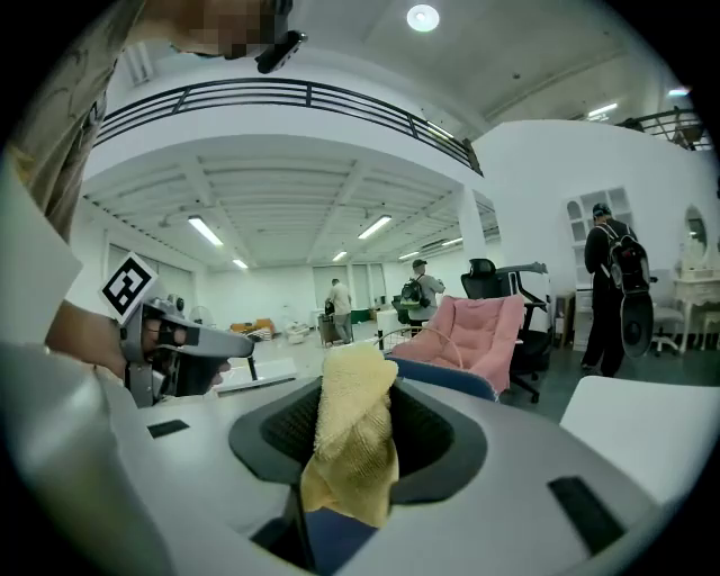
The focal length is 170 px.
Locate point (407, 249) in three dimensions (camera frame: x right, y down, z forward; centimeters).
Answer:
(168.4, -150.0, 572.0)

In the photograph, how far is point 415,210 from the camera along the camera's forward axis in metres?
3.433

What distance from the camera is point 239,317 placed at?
16.388 feet

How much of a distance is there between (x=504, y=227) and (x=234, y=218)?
474.7 centimetres

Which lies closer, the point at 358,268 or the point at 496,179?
the point at 496,179

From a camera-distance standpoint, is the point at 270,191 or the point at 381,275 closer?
the point at 270,191

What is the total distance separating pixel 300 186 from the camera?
213.8 cm

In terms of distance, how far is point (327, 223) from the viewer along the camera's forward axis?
3.185 meters

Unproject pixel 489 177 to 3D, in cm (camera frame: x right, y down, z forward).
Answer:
(240.7, -212.6, 232.3)

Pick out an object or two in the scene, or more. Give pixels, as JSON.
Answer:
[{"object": "cloth", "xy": [354, 438]}]

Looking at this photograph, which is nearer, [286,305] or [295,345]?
[295,345]

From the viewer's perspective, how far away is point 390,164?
1.643 meters

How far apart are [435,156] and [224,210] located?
3.282 m

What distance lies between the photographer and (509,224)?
2187mm

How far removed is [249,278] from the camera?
5.118m

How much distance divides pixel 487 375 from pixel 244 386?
1394 mm

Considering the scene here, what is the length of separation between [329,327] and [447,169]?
4088mm

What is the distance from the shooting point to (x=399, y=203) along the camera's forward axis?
302.2cm
